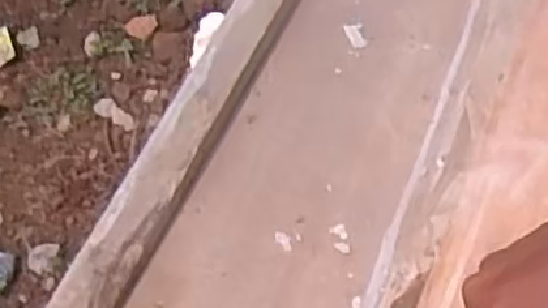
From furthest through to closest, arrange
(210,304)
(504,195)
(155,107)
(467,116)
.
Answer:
(155,107)
(210,304)
(467,116)
(504,195)

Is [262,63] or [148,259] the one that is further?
[262,63]

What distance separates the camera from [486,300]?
1.253ft

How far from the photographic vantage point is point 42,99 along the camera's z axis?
1038 millimetres

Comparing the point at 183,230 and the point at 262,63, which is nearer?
the point at 183,230

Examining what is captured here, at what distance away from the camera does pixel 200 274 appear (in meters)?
0.839

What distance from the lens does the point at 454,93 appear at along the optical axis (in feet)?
3.034

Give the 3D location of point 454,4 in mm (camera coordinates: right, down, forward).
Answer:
(227, -188, 1006)

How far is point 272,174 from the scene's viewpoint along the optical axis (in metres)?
0.894

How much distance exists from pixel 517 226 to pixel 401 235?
0.371 metres

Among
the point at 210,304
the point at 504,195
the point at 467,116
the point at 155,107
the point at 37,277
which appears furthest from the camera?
the point at 155,107

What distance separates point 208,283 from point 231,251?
0.136 feet

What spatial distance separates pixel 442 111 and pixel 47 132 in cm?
47.7

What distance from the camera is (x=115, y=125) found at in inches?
39.46

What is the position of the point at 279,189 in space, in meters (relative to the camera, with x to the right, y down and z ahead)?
(0.007, 0.039, 0.884)

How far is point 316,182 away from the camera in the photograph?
2.921 ft

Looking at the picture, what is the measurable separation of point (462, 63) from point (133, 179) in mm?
398

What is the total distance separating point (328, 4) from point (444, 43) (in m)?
0.158

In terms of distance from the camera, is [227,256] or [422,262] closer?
[422,262]

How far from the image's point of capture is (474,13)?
0.982 m

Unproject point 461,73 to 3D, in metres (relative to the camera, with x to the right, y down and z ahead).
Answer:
(0.217, -0.093, 0.931)

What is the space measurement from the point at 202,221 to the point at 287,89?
19.0 cm

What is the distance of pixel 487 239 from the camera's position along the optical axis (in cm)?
47.7
